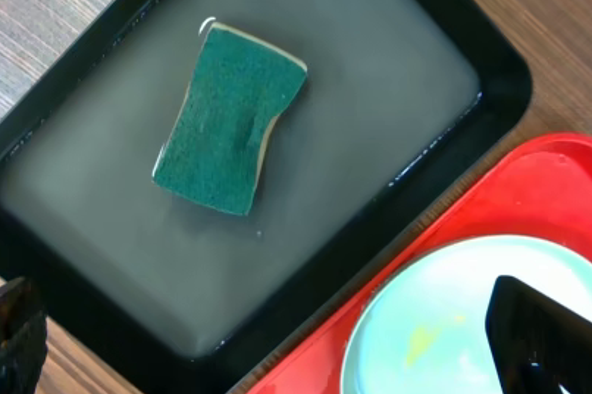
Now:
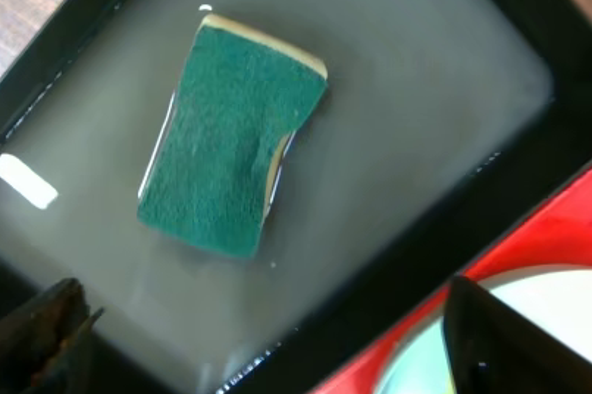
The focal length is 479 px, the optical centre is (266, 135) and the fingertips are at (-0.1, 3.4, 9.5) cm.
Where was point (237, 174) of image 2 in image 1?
[236, 147]
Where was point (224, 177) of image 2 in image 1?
[226, 147]
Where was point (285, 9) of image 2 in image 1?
[274, 21]
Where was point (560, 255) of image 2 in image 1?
[493, 227]
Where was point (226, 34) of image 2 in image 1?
[231, 34]
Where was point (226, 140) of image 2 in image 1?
[228, 117]
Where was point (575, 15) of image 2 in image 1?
[487, 24]
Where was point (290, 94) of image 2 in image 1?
[278, 82]
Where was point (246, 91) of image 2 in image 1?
[245, 79]
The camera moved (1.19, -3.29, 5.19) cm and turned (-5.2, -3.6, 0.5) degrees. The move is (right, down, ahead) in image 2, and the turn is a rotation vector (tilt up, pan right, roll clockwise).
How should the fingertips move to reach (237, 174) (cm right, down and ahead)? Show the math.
Match in image 1: (236, 147)
Lens distortion: small
Without the rotation = (236, 147) rotated by (5.2, 3.6, -0.5) degrees = (266, 104)
Disparity in y = 104 - 174 = -70 px
Pixels from centre = 104 - 135 = -31 px
Depth = (focal length * move down - pixels from centre * move ahead) / disparity = (479 * (-3.29) - (-31) * 5.19) / (-70) = (-1575.91 - (-160.89)) / (-70) = -1415.02 / (-70) = 20.2 cm
Right of the camera = (x - centre x) * depth / focal length = (237 - 266) * 20.2 / 479 = -1.2 cm
Down from the camera = (y - centre y) * depth / focal length = (174 - 135) * 20.2 / 479 = 1.6 cm
Offset = (right, down, depth) - fingertips = (-1.2, 1.6, 20.2) - (-0.1, 3.4, 9.5) = (-1.1, -1.8, 10.7) cm
Between the fingers? no
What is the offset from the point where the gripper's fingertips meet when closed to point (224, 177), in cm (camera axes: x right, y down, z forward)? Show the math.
Match in image 1: (226, 147)
Lens distortion: small
Without the rotation = (226, 147) rotated by (5.2, 3.6, -0.5) degrees = (256, 104)
Disparity in y = 104 - 177 = -73 px
Pixels from centre = 104 - 135 = -31 px
Depth = (focal length * move down - pixels from centre * move ahead) / disparity = (479 * (-3.29) - (-31) * 5.19) / (-73) = (-1575.91 - (-160.89)) / (-73) = -1415.02 / (-73) = 19.4 cm
Right of the camera = (x - centre x) * depth / focal length = (224 - 266) * 19.4 / 479 = -1.7 cm
Down from the camera = (y - centre y) * depth / focal length = (177 - 135) * 19.4 / 479 = 1.7 cm
Offset = (right, down, depth) - fingertips = (-1.7, 1.7, 19.4) - (-0.1, 3.4, 9.5) = (-1.6, -1.7, 9.9) cm
Between the fingers? no
